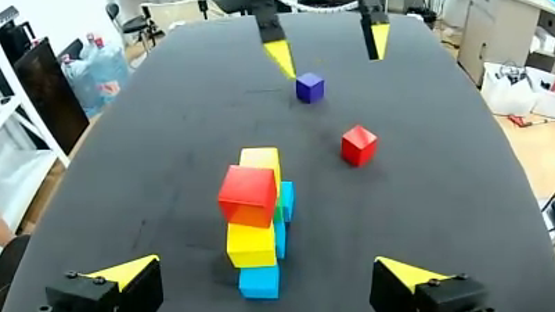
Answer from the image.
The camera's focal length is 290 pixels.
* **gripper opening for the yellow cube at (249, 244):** 3.1 cm
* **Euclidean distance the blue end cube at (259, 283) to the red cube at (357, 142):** 19.0 cm
